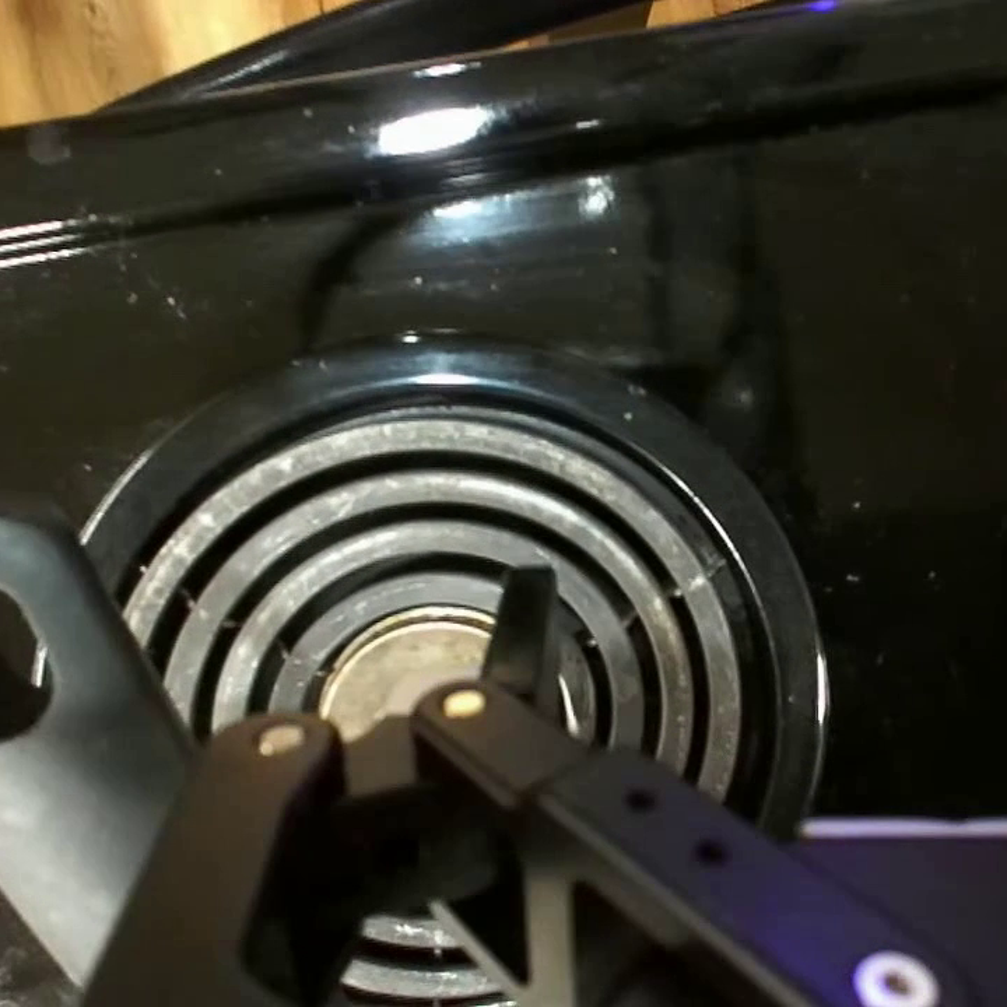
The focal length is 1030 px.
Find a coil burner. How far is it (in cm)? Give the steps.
Position in the image: (316, 529)
Edges: (104, 504), (810, 616)
Span in the image = sqrt((810 - 104)**2 + (616 - 504)**2) = 715 px
Actual span ~ 16.7 cm
Distance = focal length * actual span / span in the image = 1030 * 16.7 / 715 = 24.1 cm
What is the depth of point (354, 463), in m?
0.233
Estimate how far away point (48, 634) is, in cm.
13.9
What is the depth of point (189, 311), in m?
0.234
